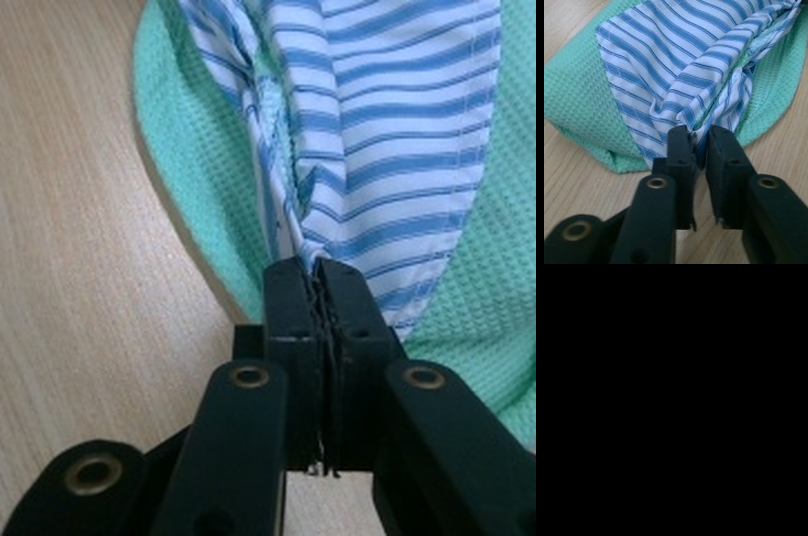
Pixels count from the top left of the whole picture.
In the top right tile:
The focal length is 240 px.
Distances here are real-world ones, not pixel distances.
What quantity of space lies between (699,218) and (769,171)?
0.141ft

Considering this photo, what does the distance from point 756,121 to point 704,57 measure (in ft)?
0.138

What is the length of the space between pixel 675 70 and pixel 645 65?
0.065 feet

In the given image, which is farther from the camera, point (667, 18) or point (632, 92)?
point (667, 18)

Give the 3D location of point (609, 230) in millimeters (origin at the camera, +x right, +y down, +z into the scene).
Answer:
(-17, 25, 60)

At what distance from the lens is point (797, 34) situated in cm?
15.2

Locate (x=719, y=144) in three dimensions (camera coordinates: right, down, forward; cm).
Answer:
(1.6, 0.5, 8.6)

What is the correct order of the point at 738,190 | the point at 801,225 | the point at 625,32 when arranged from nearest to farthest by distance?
the point at 801,225 < the point at 738,190 < the point at 625,32

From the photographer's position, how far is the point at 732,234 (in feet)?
0.364

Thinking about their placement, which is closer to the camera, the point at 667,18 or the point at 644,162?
the point at 644,162

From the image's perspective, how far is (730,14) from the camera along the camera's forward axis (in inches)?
5.88

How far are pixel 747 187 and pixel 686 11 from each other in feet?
0.412

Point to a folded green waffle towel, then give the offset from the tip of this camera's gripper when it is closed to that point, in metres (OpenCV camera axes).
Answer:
(571, 99), offset (-0.057, -0.023, -0.002)

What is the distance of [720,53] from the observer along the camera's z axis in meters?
0.122

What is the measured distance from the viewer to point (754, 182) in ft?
0.229

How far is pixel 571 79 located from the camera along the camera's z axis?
116 mm

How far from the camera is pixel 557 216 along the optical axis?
123 millimetres

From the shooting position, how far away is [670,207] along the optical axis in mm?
61
